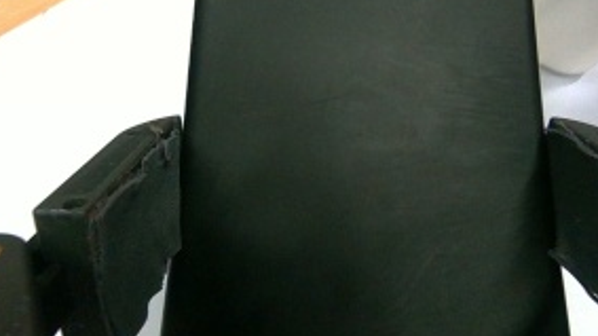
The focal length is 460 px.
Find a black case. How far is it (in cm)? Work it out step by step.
Position in the image: (364, 271)
Opposite edges: (187, 128), (542, 128)
Apparent size = 542 - 187 = 355 px
Actual size ≈ 7.4 cm
Distance = focal length · actual size / apparent size = 460 · 7.4 / 355 = 9.6 cm
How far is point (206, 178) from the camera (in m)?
0.096
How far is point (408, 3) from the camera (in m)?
0.101
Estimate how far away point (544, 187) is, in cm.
9.2
